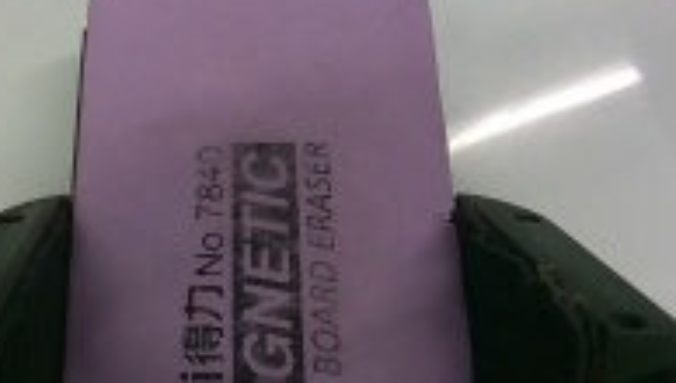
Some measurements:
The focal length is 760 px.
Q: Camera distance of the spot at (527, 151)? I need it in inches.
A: 5.5
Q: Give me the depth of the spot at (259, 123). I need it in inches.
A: 3.7
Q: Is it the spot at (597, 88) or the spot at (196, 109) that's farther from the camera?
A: spot at (597, 88)
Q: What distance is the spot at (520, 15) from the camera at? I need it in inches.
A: 5.9
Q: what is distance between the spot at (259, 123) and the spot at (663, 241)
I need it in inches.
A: 2.9
